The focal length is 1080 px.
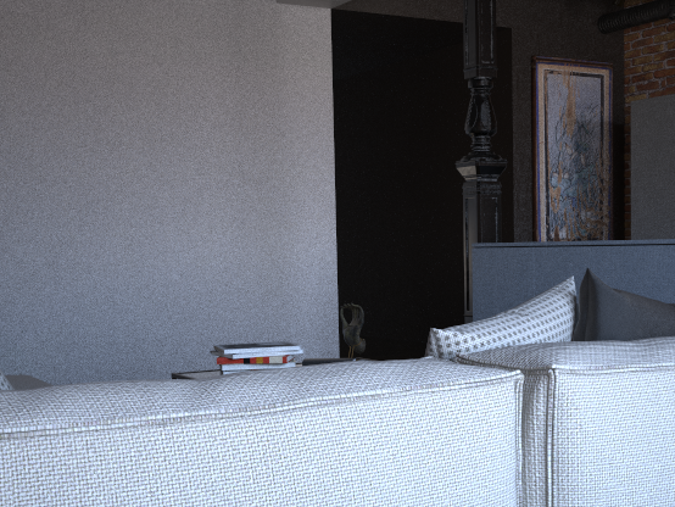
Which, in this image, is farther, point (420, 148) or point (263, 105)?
point (420, 148)

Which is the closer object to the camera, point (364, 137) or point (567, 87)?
point (567, 87)

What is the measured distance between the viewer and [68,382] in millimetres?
6489

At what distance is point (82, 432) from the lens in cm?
130

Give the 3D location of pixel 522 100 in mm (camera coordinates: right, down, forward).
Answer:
(1376, -1135, 8095)

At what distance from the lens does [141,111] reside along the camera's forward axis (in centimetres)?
672

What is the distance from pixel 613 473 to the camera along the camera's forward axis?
166cm

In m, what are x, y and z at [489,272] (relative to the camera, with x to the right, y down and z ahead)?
(0.73, 0.09, 5.17)

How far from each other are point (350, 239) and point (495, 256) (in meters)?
5.20

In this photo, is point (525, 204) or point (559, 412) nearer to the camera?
point (559, 412)

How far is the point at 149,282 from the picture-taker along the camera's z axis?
22.1 ft

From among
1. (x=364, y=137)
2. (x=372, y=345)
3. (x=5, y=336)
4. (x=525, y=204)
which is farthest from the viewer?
(x=364, y=137)

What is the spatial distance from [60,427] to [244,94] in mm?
5882

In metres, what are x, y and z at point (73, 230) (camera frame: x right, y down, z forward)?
(-1.56, -0.13, 6.51)

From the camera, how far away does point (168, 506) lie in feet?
4.33

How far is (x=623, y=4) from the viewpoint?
25.6ft

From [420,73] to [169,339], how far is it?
11.7 ft

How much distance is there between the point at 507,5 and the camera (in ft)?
26.4

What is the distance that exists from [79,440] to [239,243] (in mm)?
5732

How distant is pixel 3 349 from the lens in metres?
6.31

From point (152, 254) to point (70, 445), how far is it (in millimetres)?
5515

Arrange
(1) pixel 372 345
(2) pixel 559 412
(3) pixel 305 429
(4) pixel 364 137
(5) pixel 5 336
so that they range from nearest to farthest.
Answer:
1. (3) pixel 305 429
2. (2) pixel 559 412
3. (5) pixel 5 336
4. (1) pixel 372 345
5. (4) pixel 364 137

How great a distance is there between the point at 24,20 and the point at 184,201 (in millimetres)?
1377
